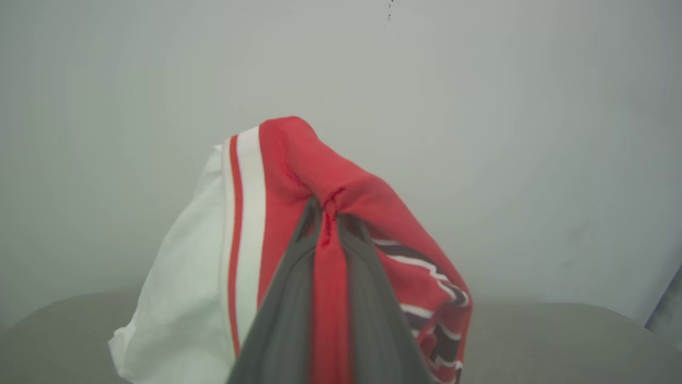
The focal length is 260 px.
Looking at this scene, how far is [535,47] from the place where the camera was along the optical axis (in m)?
0.52

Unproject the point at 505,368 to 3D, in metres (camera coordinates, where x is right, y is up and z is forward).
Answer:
(0.231, -0.253, 0.345)

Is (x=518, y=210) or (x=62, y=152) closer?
(x=62, y=152)

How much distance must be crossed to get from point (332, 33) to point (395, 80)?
0.474ft

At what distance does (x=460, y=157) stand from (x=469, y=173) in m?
0.04

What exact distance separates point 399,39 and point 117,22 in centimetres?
49.4

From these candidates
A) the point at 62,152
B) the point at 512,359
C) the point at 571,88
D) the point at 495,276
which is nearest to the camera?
the point at 512,359

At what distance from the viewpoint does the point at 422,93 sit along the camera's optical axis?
0.52m

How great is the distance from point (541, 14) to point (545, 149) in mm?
283

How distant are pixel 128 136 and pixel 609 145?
1063 mm

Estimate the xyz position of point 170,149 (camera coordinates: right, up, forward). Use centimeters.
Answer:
(-31.4, 6.6, 48.5)

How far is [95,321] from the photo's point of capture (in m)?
0.33

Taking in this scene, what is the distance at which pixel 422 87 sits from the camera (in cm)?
51.3

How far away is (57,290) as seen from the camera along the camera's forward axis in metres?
0.53

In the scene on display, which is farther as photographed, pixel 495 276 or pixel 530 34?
pixel 495 276

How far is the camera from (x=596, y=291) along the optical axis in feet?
2.39

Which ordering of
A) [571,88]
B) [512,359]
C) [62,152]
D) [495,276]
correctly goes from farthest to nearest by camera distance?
[495,276] > [571,88] > [62,152] > [512,359]

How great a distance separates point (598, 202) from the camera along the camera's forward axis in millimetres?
646

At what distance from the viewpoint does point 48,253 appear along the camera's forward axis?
1.668ft

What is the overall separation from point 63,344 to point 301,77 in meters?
0.51

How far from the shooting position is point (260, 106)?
0.49 meters

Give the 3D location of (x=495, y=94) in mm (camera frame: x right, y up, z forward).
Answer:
(329, 189, 535)

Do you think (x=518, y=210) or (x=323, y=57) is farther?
(x=518, y=210)
